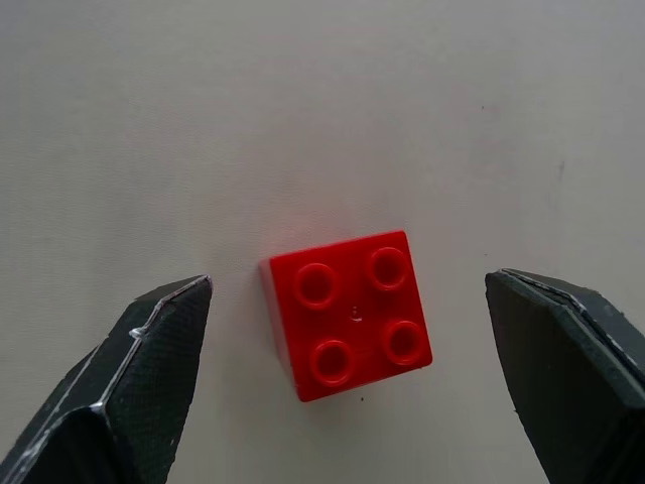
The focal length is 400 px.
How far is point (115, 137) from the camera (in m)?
0.111
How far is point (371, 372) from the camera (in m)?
0.098
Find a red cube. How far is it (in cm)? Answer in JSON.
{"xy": [348, 322], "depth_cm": 9.8}
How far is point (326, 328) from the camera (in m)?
0.097
